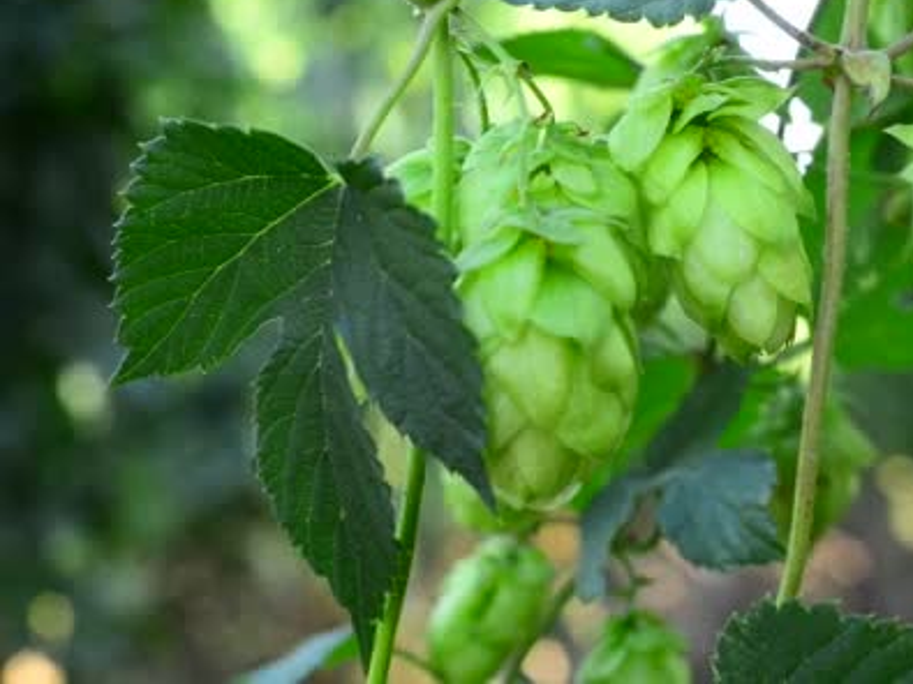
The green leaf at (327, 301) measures 2 inches across.
